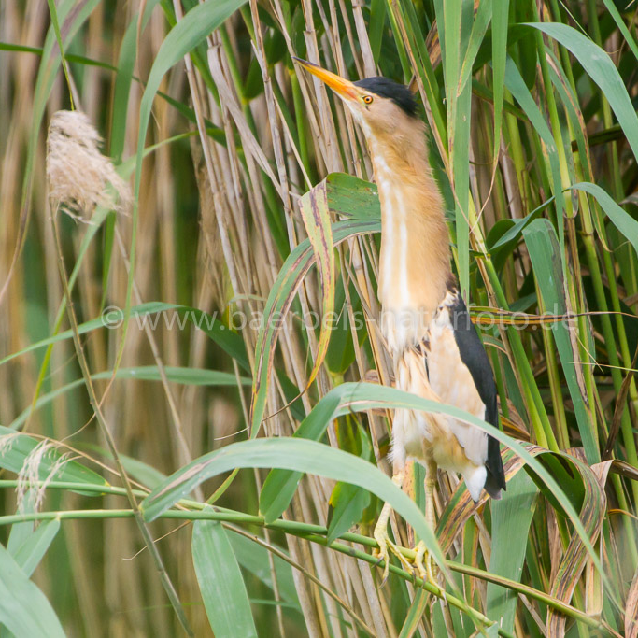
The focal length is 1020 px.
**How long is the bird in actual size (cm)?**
33.0 cm

